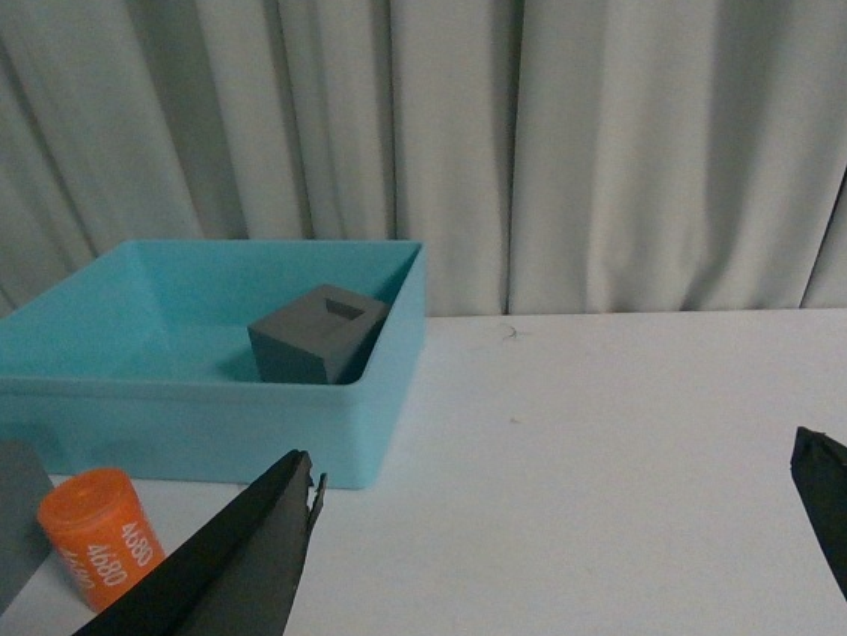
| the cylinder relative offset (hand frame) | left by 220 mm, down by 184 mm and forward by 148 mm |
